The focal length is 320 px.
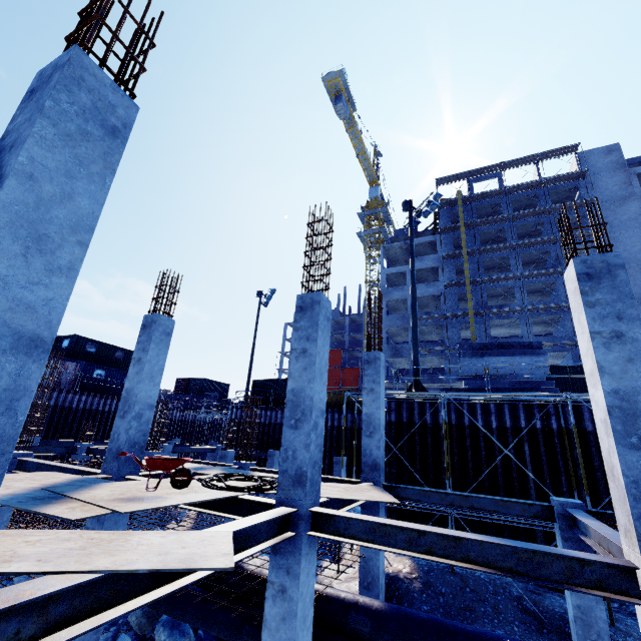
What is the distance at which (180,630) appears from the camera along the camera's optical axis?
315 inches

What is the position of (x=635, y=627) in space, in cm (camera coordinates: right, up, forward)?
(855, -833, 870)

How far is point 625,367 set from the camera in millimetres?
4379

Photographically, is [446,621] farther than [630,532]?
Yes

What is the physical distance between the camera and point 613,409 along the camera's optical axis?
14.0 ft

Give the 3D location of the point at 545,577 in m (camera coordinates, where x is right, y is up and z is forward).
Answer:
(2.95, -3.37, 4.20)

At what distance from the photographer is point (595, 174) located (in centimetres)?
3725

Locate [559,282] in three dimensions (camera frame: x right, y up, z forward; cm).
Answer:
(2606, 410, 3497)

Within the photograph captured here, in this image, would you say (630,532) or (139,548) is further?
(630,532)

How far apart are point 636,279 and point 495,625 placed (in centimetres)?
3772

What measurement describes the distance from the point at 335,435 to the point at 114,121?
23.1 meters

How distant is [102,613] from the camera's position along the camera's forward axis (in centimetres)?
275

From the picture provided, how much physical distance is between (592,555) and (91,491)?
294 inches

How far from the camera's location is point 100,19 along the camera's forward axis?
296 cm

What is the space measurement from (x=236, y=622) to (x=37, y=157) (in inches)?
371

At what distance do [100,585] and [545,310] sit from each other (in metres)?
41.3

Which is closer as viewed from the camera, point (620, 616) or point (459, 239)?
point (620, 616)

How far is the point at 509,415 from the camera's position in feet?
41.7

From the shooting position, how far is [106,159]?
9.35 feet

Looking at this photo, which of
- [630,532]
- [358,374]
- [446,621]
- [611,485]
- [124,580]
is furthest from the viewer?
[358,374]

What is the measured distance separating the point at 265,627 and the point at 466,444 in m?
10.4

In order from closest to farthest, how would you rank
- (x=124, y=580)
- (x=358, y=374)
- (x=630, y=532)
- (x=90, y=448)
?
(x=124, y=580)
(x=630, y=532)
(x=90, y=448)
(x=358, y=374)

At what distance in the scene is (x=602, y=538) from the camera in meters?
5.83
